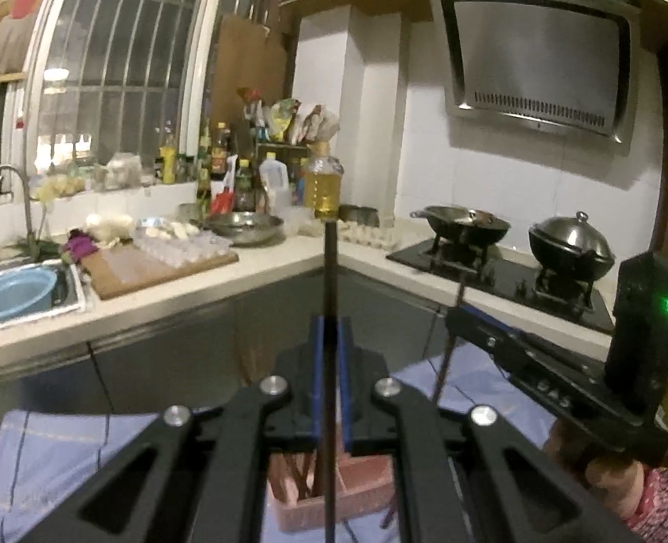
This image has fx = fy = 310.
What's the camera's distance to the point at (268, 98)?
~50.0 in.

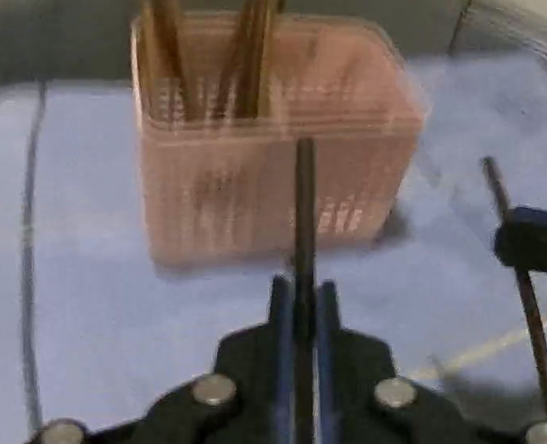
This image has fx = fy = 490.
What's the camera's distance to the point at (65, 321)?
~9.9 in.

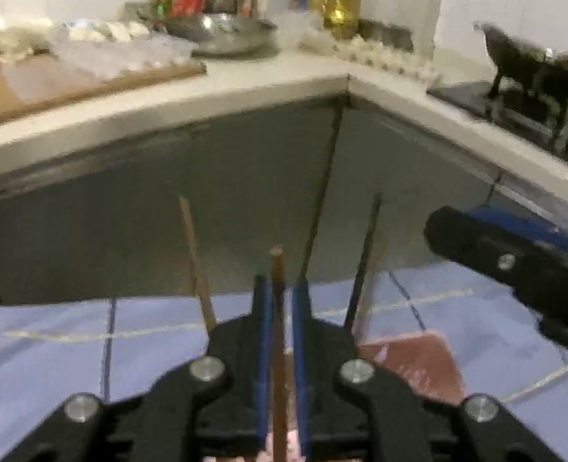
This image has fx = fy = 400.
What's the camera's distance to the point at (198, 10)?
~34.4 in.

